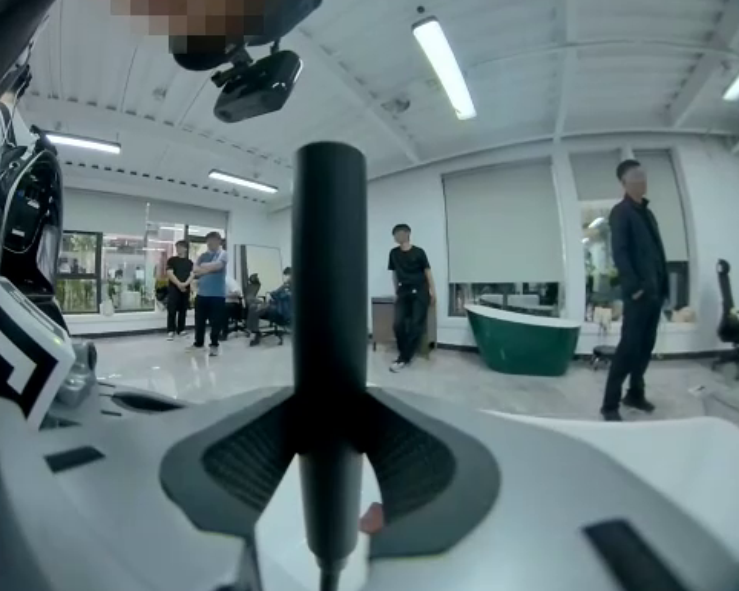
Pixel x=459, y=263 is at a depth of 3.14 m.
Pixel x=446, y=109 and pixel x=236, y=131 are 2.50 m apart.
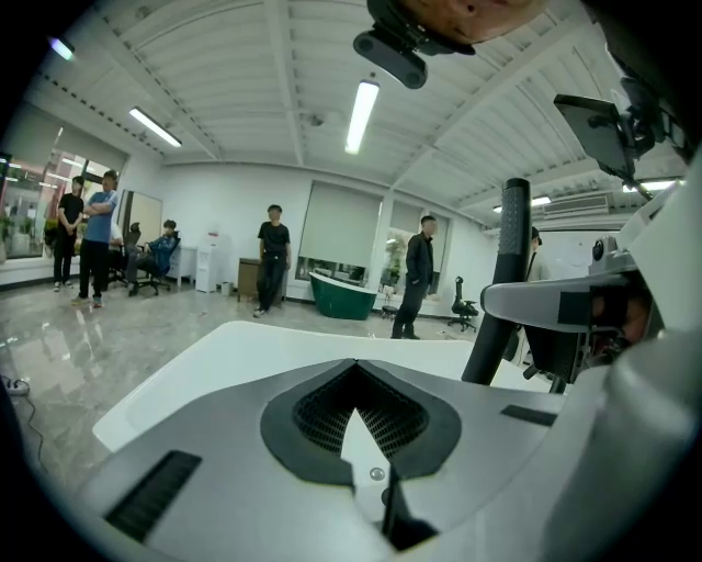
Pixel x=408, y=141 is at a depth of 1.91 m.
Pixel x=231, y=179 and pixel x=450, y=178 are 4.28 m apart.
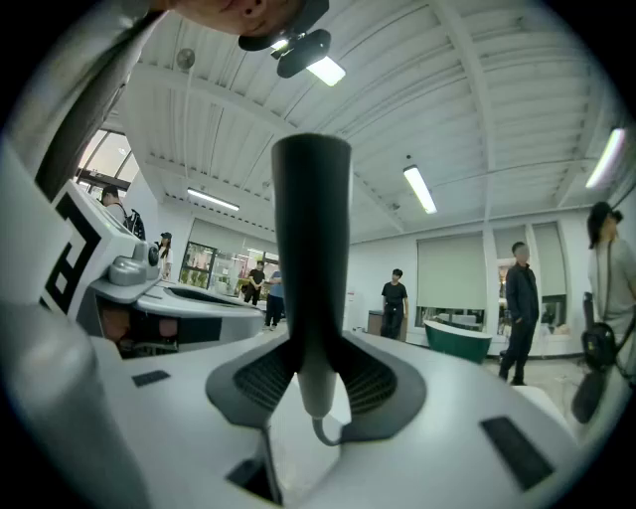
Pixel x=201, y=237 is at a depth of 3.81 m.
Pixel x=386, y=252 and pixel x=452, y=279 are 1.76 m apart.
